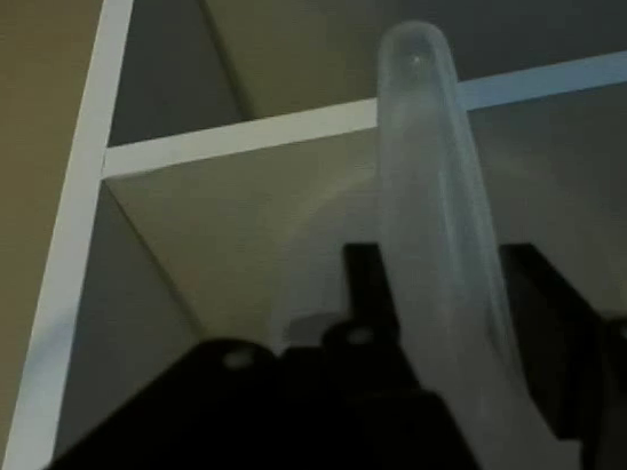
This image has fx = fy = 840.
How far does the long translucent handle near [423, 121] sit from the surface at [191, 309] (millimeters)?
132 mm.
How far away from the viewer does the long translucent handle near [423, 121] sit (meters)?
0.215 m.
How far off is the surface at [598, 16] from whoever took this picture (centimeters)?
44.0 cm.
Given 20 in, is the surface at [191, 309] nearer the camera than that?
Yes.
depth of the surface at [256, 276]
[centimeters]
29.6 cm.
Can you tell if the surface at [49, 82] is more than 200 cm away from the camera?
No.
